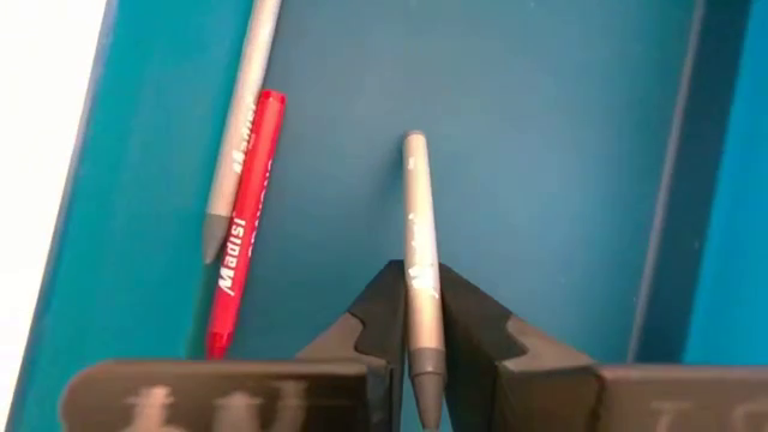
Q1. In a list sorted by increasing x-coordinate, would an object exactly at the image centre come after or before the red crayon-like stick seen at x=246, y=228?
[1] before [2] after
A1. 2

Q2. If you widened the canvas to add room next to the red crayon-like stick seen at x=246, y=228 on the side away from the slim grey stick seen at x=417, y=216, which edge would you extend, left or right?
[1] left [2] right
A2. 1

